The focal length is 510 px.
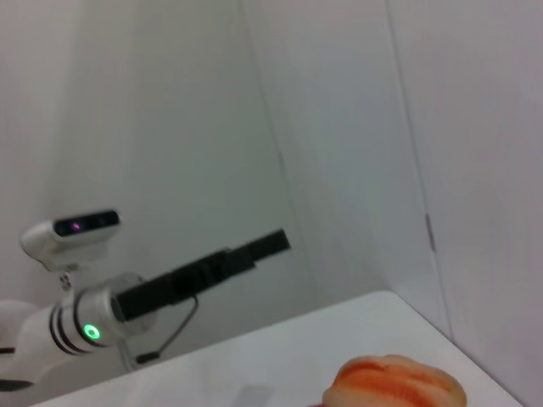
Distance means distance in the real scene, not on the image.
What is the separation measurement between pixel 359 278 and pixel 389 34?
0.455 meters

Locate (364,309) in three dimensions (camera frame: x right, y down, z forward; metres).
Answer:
(0.124, 0.151, 0.735)

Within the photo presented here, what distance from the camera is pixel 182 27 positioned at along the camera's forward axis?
3.213 ft

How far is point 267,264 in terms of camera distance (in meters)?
1.091

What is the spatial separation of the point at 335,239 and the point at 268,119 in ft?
1.000

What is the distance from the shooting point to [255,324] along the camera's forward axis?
1.113 metres

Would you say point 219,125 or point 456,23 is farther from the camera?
point 219,125

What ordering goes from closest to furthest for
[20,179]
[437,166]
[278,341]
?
[437,166] < [278,341] < [20,179]

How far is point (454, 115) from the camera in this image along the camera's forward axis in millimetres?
459

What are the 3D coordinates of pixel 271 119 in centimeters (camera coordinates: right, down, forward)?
(-1.3, -17.8, 107.7)

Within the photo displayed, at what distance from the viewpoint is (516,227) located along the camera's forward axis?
420 millimetres

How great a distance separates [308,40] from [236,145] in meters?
0.343

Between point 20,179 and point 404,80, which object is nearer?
point 404,80

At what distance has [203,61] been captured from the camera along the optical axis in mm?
1000

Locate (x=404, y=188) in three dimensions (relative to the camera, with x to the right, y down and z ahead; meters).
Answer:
(0.148, -0.019, 0.599)

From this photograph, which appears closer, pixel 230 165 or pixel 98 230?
pixel 98 230

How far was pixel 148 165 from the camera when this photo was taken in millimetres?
1014

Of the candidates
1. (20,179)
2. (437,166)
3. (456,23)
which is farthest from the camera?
(20,179)

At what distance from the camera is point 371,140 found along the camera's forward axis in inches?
25.53

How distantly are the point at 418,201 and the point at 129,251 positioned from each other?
0.661 m

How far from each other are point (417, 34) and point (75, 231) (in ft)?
1.215

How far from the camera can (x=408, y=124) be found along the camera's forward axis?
543 millimetres

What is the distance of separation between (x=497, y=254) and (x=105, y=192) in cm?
76.4
